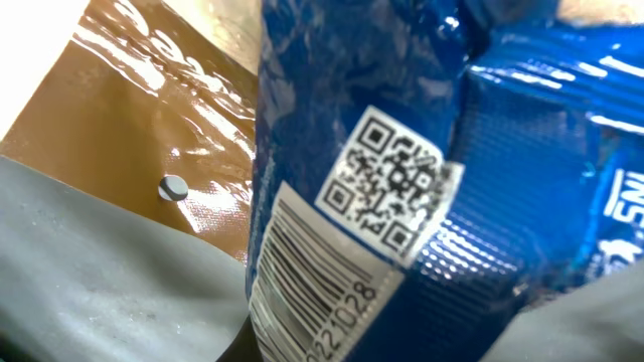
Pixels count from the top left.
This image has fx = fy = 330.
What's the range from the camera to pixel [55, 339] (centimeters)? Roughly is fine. 12 cm
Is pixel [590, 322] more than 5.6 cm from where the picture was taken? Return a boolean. true
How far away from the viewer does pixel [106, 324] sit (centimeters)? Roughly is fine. 12 cm
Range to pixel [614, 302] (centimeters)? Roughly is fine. 11 cm
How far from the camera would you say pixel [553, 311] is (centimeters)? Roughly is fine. 11 cm
